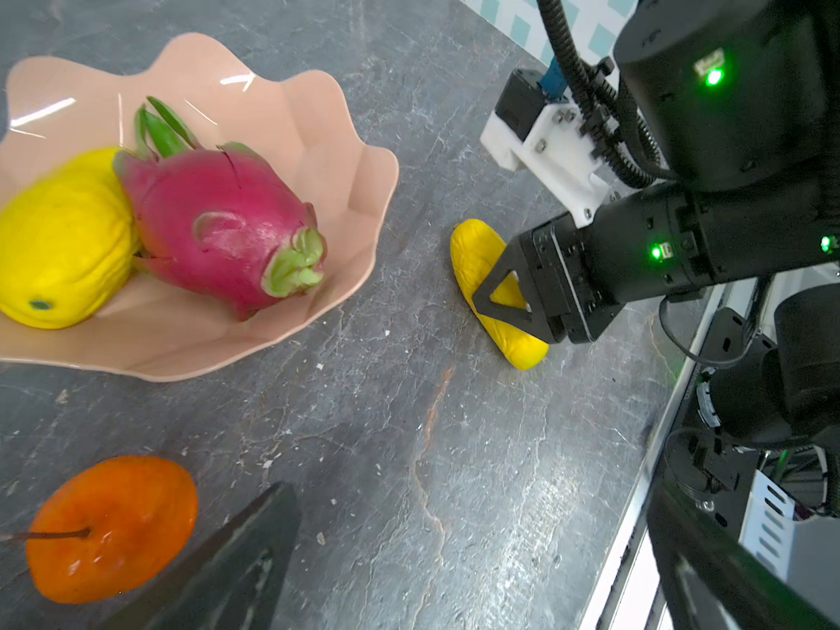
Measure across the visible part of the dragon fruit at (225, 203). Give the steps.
Actual size ≈ 8.3 cm
Edge pixels: (181, 287), (253, 151)
Size in the image = √((253 − 181)² + (287 − 151)²) = 154 px
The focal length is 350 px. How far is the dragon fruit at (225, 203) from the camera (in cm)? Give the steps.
Depth = focal length × actual size ÷ size in the image = 350 × 8.3 ÷ 154 = 18.9 cm
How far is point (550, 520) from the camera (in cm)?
24.9
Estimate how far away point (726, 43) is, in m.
0.101
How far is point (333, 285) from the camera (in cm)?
23.4
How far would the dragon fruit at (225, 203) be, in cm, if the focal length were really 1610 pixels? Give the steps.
Depth = focal length × actual size ÷ size in the image = 1610 × 8.3 ÷ 154 = 86.8 cm
